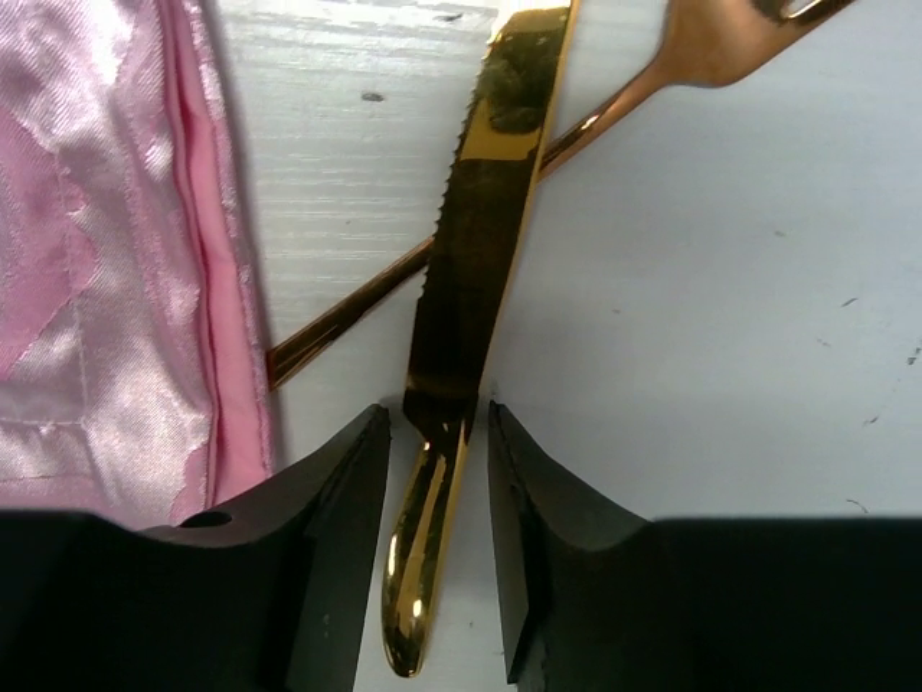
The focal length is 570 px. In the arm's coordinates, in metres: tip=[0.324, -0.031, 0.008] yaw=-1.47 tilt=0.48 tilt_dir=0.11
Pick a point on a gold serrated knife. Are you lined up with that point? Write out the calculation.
Gold serrated knife: pixel (483, 245)
Spot straight below the gripper: (437, 417)
Offset right in the image ≈ 0.012 m
Offset up in the image ≈ 0.047 m
Image right, in the arm's axes = (cos(yaw), sin(yaw)) = (cos(-1.47), sin(-1.47)) = (0.101, -0.995)
Image up, in the arm's axes = (-sin(yaw), cos(yaw)) = (0.995, 0.101)
Move = offset right × image right + offset up × image up = 0.012 × (0.101, -0.995) + 0.047 × (0.995, 0.101) = (0.048, -0.007) m
Target = tip + move = (0.324, -0.031) + (0.048, -0.007) = (0.372, -0.038) m
Distance to move = √(0.048² + (-0.007)²) = 0.049 m
Lined up (within 0.02 m)? 0.049 ≥ 0.02, so no
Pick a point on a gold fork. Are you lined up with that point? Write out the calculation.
Gold fork: pixel (721, 43)
Spot straight below the gripper: (437, 417)
Offset right in the image ≈ 0.057 m
Offset up in the image ≈ 0.088 m
Image right, in the arm's axes = (cos(yaw), sin(yaw)) = (cos(-1.47), sin(-1.47)) = (0.101, -0.995)
Image up, in the arm's axes = (-sin(yaw), cos(yaw)) = (0.995, 0.101)
Move = offset right × image right + offset up × image up = 0.057 × (0.101, -0.995) + 0.088 × (0.995, 0.101) = (0.093, -0.048) m
Target = tip + move = (0.324, -0.031) + (0.093, -0.048) = (0.417, -0.079) m
Distance to move = √(0.093² + (-0.048)²) = 0.105 m
Lined up (within 0.02 m)? 0.105 ≥ 0.02, so no
